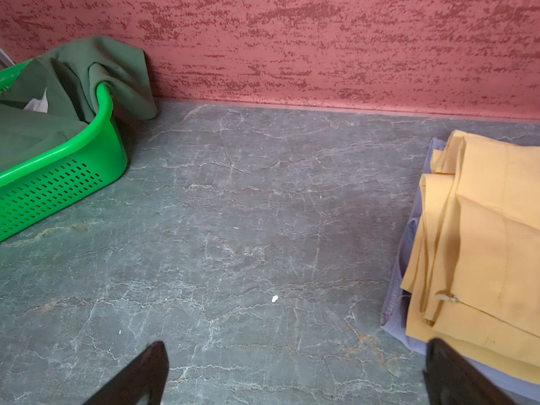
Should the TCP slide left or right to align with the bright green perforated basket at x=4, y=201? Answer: left
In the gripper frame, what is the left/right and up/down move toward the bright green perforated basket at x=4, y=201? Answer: left 35.6 cm, then down 4.8 cm
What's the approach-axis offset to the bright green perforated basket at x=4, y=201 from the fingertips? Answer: ~22.6 cm
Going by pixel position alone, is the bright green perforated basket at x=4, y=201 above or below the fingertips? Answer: above
